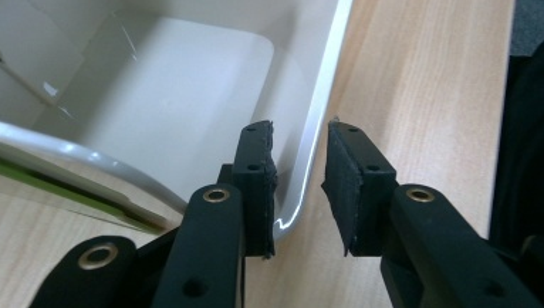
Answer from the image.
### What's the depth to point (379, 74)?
19.5cm from the camera.

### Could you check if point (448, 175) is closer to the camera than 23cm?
yes

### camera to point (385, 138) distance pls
Approximately 17.6cm.

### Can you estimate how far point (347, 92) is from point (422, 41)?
Roughly 6.5cm.

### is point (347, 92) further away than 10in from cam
no

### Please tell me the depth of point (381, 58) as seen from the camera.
20.0cm or so.

